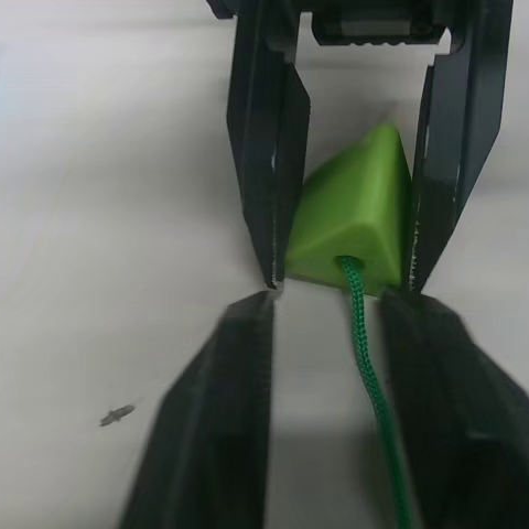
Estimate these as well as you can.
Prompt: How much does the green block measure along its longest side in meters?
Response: Along its longest axis, the green block measures 0.038 metres.

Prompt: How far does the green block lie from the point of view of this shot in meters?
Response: In this image, the depth of the green block is roughly 0.094 metres.

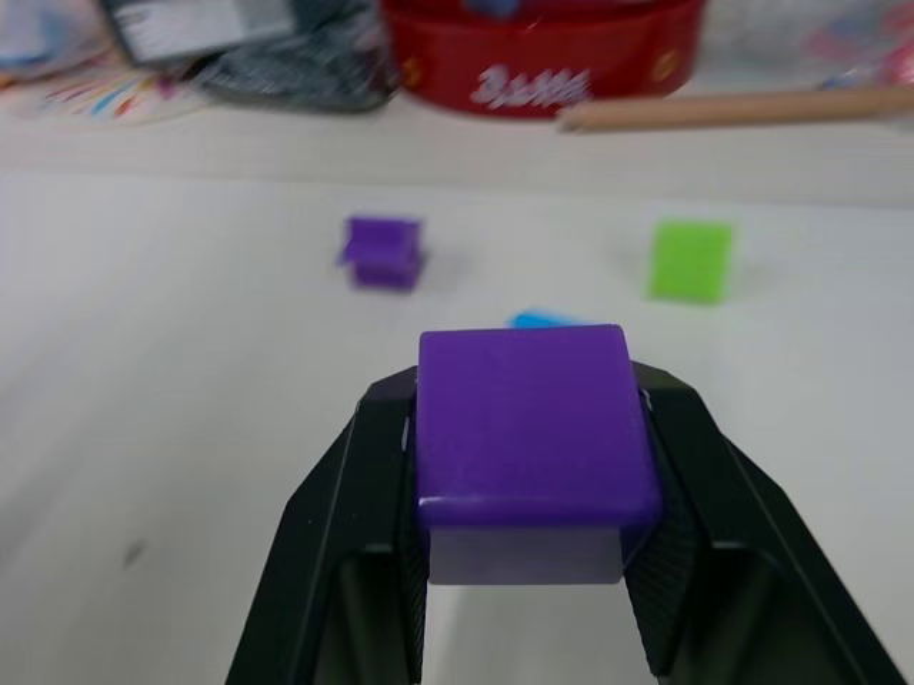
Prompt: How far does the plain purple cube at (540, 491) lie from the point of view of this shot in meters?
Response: In this image, the depth of the plain purple cube at (540, 491) is roughly 0.065 metres.

